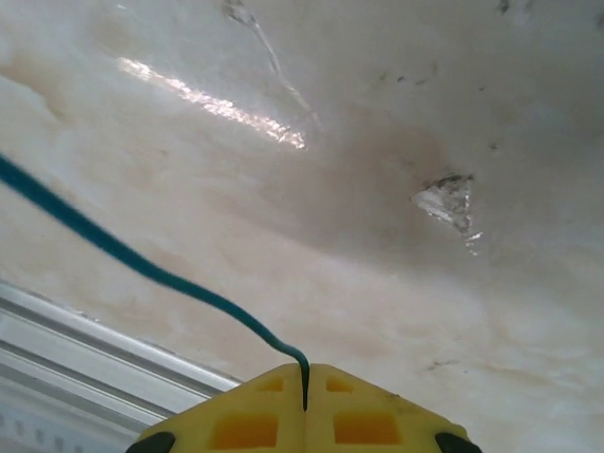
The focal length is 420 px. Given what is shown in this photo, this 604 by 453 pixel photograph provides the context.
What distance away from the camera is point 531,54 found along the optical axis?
0.081 m

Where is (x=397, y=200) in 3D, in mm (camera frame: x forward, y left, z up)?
(104, -24, 7)

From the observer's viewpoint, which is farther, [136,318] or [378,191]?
[136,318]

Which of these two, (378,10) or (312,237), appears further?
(312,237)

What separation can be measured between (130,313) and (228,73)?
0.097 metres

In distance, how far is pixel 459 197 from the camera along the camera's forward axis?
0.330ft

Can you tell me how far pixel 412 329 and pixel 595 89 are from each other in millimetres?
78

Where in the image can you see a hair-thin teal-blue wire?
(125, 252)

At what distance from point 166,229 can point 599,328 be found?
126 mm

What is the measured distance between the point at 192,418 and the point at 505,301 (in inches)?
3.46

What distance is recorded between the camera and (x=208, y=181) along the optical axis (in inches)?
4.43

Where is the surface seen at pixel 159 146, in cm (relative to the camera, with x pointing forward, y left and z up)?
(11.0, 3.7, 2.1)

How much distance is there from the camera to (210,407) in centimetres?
7.2

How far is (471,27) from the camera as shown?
0.266ft

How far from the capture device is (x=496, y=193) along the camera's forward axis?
9.8cm

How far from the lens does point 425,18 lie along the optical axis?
0.269 feet

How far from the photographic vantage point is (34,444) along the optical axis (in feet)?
0.750

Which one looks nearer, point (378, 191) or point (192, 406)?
point (378, 191)
